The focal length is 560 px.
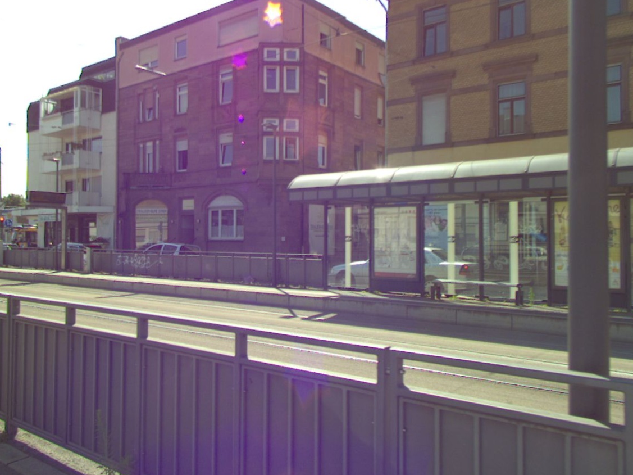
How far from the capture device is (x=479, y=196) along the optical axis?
13.0 m

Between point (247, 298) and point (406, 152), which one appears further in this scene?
point (406, 152)

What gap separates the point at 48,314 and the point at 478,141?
1763cm

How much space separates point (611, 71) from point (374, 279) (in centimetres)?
1292

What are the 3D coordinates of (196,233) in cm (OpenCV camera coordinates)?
(-698, -21, 3189)

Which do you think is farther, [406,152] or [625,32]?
[406,152]

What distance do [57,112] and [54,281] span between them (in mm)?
25092

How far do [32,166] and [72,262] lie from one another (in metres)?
24.4

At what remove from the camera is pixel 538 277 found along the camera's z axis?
68.6ft

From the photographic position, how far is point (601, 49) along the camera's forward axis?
5.99 feet

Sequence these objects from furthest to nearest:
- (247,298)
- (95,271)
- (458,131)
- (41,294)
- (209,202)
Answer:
1. (209,202)
2. (458,131)
3. (95,271)
4. (41,294)
5. (247,298)

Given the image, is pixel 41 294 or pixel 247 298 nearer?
pixel 247 298

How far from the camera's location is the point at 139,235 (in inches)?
1331

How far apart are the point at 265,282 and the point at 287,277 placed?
31.1 inches

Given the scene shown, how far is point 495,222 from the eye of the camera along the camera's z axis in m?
23.3

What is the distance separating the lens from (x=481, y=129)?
23.1m

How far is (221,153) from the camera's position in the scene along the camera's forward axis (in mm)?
31242

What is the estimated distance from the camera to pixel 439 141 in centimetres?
2422

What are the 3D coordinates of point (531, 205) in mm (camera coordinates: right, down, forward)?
(9508, -1418, 26769)

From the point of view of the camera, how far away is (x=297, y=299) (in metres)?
13.3

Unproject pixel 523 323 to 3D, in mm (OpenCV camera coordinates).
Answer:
(3623, 1474, 10585)

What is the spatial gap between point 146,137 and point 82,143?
7467mm

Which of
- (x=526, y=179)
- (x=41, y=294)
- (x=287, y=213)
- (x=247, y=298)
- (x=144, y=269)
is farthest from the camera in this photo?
(x=287, y=213)
